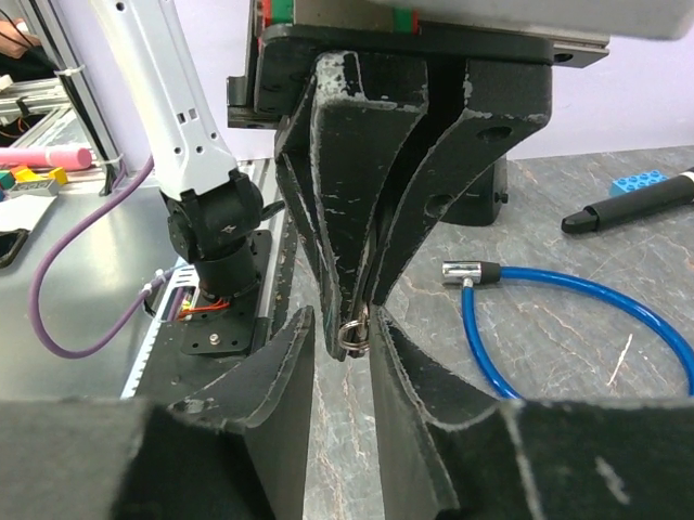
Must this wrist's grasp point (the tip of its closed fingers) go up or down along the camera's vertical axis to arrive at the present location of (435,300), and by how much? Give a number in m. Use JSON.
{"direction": "down", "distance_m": 0.025}

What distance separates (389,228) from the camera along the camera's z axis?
5.31 inches

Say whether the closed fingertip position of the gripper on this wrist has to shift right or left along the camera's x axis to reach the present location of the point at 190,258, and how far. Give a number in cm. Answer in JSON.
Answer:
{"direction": "left", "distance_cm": 14.8}

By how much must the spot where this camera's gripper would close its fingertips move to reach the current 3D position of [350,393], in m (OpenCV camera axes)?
(0.005, 0.101, 0.266)

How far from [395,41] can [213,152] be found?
0.35 meters

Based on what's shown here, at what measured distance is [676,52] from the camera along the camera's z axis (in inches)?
26.35

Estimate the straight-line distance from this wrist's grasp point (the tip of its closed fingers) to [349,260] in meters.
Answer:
0.02

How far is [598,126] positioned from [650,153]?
0.322ft

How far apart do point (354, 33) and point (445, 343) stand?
39.3 centimetres

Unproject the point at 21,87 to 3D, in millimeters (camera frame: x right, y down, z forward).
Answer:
(-798, -423, 1135)

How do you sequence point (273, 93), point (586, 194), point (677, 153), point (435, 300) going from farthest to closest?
point (677, 153) > point (586, 194) > point (435, 300) > point (273, 93)

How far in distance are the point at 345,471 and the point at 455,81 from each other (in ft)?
1.10

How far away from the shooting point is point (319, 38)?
85mm

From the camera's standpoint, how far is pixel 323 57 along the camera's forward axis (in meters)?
0.09

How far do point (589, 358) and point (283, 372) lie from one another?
406 millimetres

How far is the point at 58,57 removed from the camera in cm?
63.9

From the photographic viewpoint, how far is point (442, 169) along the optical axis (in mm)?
115

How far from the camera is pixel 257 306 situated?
500 millimetres

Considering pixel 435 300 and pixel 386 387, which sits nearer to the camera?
pixel 386 387

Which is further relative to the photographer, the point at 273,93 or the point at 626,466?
the point at 273,93

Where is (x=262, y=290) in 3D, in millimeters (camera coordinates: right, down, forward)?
(-95, 35, 529)

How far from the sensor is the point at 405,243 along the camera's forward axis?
0.459ft

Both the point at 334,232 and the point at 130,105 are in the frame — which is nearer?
the point at 334,232

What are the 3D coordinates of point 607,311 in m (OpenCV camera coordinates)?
(0.256, 0.051, 0.457)

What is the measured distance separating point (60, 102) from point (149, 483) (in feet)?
4.21

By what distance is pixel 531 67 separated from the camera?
0.313 ft

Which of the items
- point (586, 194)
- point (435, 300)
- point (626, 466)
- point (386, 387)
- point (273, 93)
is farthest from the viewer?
point (586, 194)
